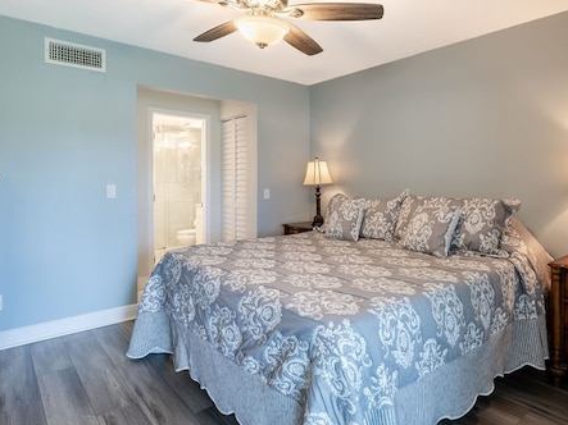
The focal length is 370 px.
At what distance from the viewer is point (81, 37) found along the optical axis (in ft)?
10.3

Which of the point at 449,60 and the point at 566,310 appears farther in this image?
the point at 449,60

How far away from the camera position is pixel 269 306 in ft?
5.54

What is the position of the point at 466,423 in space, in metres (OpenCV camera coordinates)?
(0.95, 1.09, 1.91)

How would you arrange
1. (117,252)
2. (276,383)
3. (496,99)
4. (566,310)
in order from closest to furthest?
(276,383) < (566,310) < (496,99) < (117,252)

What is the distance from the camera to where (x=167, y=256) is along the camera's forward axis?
2.67 m

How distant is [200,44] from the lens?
327cm

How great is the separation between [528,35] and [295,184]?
9.27ft

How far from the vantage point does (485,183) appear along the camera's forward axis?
2876 millimetres

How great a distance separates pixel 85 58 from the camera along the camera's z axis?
10.5 feet

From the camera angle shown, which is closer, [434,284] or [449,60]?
[434,284]

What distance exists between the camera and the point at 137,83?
136 inches

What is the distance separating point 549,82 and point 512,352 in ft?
6.23

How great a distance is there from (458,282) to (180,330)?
1.68m

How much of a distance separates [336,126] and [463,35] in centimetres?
172

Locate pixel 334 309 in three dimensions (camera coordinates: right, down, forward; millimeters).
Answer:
(215, 398, 1548)

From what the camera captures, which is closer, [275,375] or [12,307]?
[275,375]

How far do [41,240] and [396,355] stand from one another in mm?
2890

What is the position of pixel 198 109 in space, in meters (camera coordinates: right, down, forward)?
(-1.08, -1.34, 4.81)

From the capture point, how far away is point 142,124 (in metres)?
4.45

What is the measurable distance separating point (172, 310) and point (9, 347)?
4.77 ft

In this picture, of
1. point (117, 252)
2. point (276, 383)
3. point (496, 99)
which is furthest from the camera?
point (117, 252)

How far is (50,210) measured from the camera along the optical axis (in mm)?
3173
